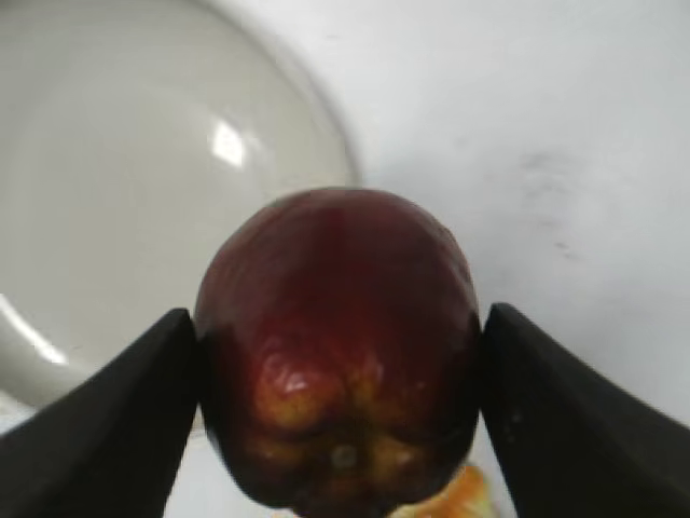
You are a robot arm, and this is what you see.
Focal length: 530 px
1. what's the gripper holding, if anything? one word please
apple
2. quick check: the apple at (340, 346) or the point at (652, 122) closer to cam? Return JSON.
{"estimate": "apple at (340, 346)"}
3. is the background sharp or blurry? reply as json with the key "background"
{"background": "blurry"}
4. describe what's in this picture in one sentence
a dark red, apple-like fruit is held between two black gripper fingers above a pale surface, with a round off-white dish beside it and something orange and yellow partly hidden below.
